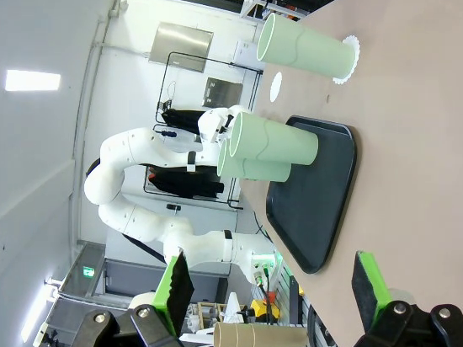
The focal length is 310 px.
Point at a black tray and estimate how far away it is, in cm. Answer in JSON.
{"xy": [306, 205], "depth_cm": 59.0}
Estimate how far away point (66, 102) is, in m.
2.981
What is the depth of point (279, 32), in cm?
44.3
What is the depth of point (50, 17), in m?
2.061
